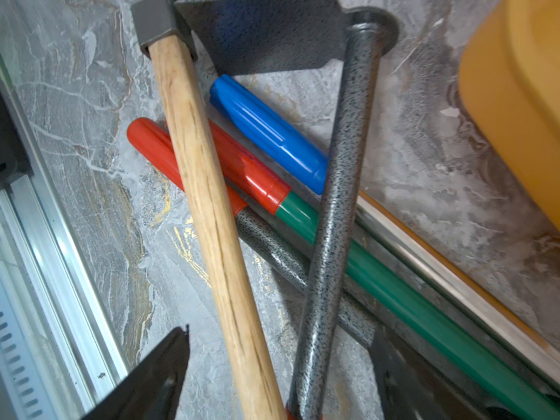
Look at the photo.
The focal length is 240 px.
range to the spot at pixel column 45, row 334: 229 mm
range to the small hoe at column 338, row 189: 140 mm
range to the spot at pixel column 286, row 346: 197 mm
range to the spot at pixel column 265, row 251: 171 mm
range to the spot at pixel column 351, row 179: 139 mm
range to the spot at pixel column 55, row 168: 221 mm
